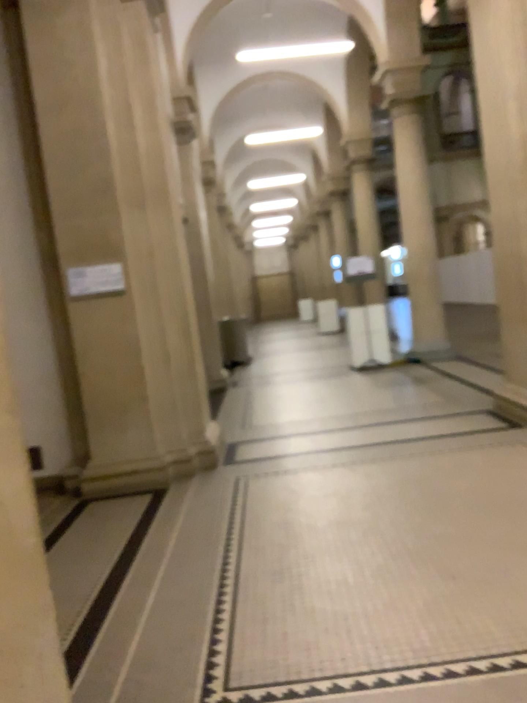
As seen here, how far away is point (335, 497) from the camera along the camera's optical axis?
13.0 ft

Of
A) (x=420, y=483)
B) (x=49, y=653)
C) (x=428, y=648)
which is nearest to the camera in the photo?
(x=49, y=653)

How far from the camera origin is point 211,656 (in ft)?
7.85

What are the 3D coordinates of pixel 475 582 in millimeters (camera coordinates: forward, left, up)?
(2668, -943, -1043)

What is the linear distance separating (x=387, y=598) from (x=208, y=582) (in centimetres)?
91

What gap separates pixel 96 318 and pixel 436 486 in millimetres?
2865

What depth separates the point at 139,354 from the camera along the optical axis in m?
4.81

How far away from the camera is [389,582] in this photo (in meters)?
2.76

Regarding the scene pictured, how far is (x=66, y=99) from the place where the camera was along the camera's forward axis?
4.61 metres

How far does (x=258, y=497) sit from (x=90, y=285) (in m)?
2.12

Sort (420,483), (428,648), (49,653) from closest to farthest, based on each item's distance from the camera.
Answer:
1. (49,653)
2. (428,648)
3. (420,483)

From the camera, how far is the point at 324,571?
2953mm

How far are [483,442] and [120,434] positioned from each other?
9.55ft

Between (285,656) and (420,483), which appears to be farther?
(420,483)

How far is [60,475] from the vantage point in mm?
4801

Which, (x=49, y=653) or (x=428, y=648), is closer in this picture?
(x=49, y=653)

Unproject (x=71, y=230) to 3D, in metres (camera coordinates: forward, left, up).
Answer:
(4.70, 1.52, 0.94)

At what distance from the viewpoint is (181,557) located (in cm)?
335

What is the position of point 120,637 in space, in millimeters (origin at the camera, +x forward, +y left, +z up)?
(2615, 632, -1263)

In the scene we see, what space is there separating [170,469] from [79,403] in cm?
92

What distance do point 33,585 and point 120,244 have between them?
141 inches

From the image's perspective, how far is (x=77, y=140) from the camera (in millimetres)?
4633
